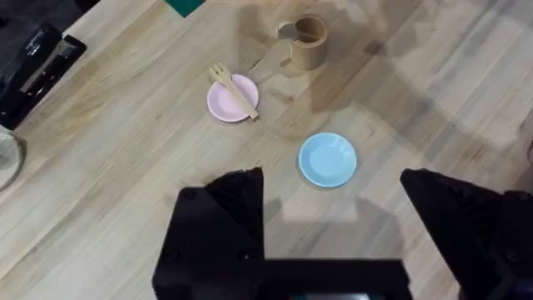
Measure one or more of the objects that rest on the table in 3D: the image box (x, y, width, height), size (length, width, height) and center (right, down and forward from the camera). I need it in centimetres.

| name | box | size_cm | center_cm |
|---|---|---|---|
| brown cup | [279, 14, 50, 56] | [6.6, 6.4, 5.8] | [5.9, -15.6, 45.8] |

